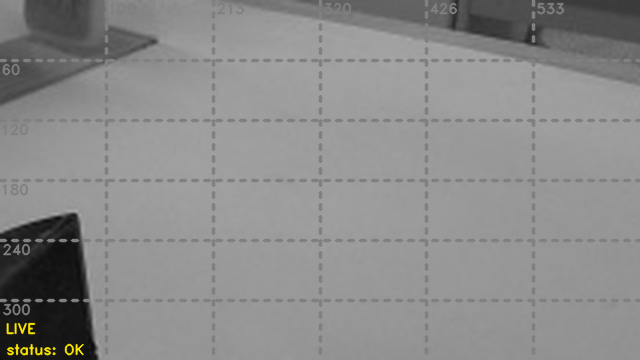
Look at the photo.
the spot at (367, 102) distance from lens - 380 mm
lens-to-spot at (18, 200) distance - 290 mm
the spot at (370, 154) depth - 324 mm
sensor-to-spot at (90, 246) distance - 261 mm
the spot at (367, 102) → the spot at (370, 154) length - 65 mm
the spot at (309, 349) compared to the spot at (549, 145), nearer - the spot at (309, 349)
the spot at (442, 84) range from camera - 402 mm
